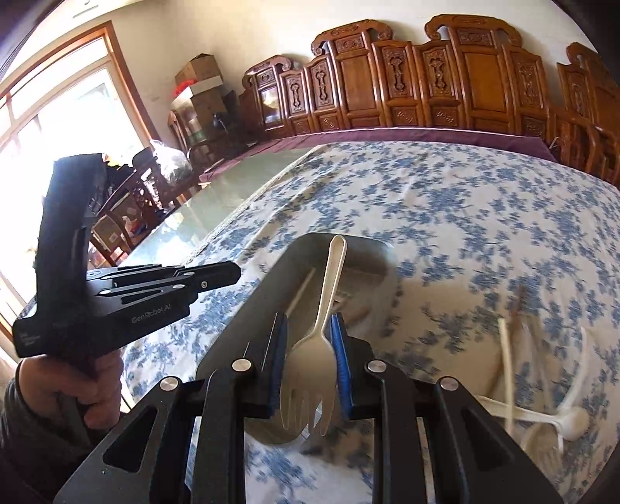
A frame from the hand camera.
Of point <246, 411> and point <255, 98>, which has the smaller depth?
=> point <246, 411>
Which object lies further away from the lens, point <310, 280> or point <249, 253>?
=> point <249, 253>
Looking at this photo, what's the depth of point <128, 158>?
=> 1800 millimetres
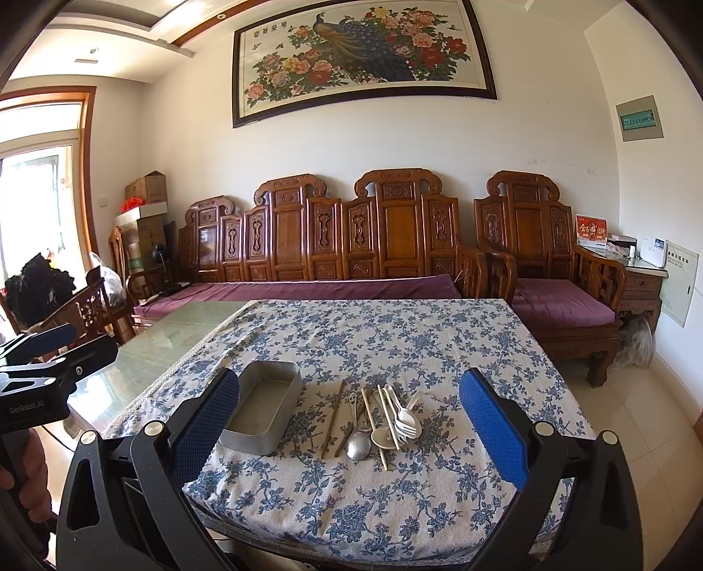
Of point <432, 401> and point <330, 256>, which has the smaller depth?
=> point <432, 401>
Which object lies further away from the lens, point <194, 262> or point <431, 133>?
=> point <194, 262>
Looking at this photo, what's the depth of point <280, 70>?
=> 1364 millimetres
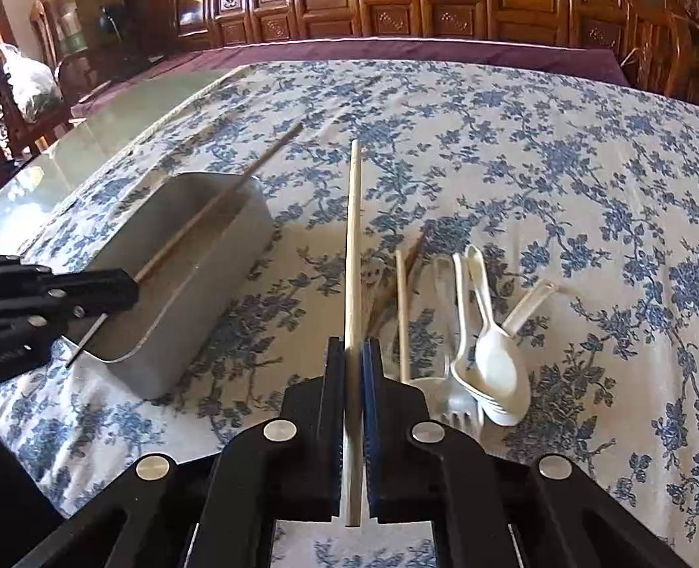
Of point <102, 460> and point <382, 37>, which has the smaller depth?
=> point <102, 460>
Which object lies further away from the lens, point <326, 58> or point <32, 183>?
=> point <326, 58>
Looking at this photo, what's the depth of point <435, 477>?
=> 73 millimetres
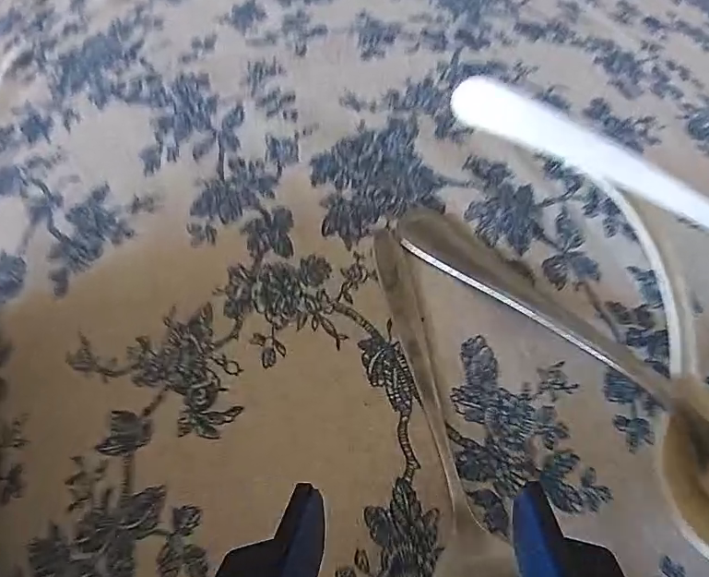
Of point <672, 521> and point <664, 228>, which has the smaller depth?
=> point <672, 521>
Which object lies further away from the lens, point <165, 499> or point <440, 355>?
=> point <440, 355>
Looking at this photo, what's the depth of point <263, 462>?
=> 148 millimetres
